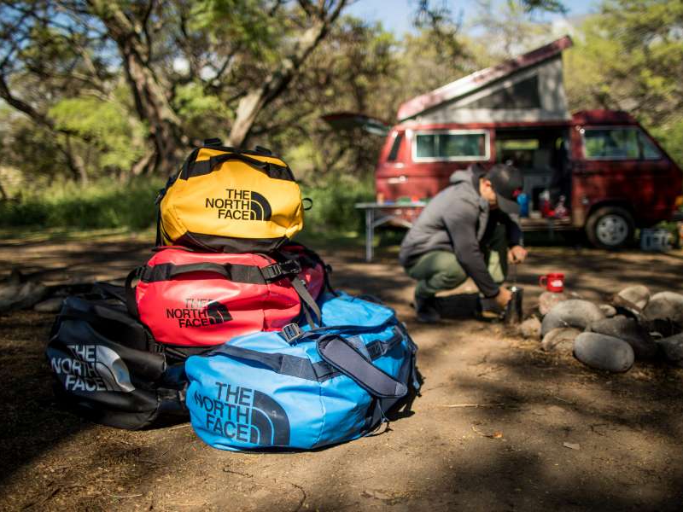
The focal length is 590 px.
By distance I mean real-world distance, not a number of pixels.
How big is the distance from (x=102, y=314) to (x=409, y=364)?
1671 mm

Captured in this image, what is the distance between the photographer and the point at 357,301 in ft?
11.8

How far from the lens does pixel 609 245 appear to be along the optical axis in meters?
9.82

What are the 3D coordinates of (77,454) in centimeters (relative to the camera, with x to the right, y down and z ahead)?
(-119, 89, 272)

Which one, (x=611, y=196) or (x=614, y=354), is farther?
(x=611, y=196)

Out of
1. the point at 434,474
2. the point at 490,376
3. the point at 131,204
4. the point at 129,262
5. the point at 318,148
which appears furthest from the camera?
the point at 318,148

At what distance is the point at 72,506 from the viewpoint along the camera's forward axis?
2.29m

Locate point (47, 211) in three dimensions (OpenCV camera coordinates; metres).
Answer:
(-7.94, -1.21, 16.34)

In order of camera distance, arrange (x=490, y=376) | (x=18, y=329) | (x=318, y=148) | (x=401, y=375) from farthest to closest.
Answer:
1. (x=318, y=148)
2. (x=18, y=329)
3. (x=490, y=376)
4. (x=401, y=375)

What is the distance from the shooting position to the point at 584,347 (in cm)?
384

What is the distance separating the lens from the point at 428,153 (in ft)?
33.6

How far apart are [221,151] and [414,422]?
72.1 inches

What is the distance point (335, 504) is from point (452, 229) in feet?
9.35

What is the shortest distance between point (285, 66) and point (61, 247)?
7149 mm

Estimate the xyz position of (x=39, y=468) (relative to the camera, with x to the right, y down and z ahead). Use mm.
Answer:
(-1283, 907, 2574)

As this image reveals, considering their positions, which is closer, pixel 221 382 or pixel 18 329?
pixel 221 382

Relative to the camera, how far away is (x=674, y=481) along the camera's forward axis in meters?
2.36

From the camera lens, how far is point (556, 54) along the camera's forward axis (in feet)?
34.4

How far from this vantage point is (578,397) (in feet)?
11.0

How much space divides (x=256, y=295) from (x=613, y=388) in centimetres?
217

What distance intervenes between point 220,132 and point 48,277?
59.7 ft

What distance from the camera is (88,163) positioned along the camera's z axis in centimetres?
3186

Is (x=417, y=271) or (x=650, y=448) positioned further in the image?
(x=417, y=271)
